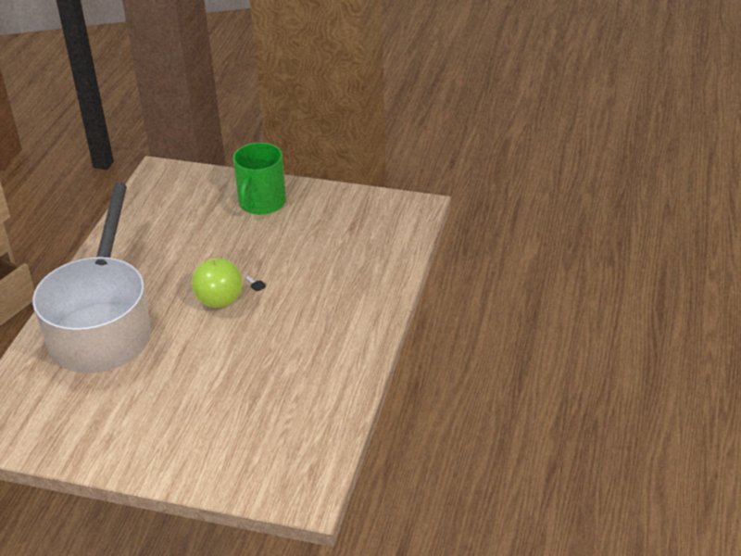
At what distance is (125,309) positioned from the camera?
189.5 centimetres

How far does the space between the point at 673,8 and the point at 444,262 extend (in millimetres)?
1812

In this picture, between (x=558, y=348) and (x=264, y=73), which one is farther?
(x=264, y=73)

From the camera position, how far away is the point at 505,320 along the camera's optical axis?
3.191 meters

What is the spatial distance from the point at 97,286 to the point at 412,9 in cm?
296.4

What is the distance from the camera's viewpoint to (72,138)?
12.928 ft

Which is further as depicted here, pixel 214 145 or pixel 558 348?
pixel 214 145

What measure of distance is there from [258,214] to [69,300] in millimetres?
385

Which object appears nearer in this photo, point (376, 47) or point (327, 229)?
point (327, 229)

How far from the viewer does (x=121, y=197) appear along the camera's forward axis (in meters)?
1.944

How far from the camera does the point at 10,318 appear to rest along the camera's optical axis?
3250 millimetres

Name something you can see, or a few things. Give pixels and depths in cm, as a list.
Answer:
- mug (259, 178): 203.6 cm

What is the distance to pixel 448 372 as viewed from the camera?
304.1 cm

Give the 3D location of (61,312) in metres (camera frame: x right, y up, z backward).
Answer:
(-0.502, -0.056, -1.878)

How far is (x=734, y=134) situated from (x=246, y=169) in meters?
2.335

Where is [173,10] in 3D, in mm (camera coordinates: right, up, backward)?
(-552, 749, -3238)

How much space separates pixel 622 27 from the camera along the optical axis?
4.429 meters

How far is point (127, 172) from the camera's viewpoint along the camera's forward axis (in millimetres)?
3777
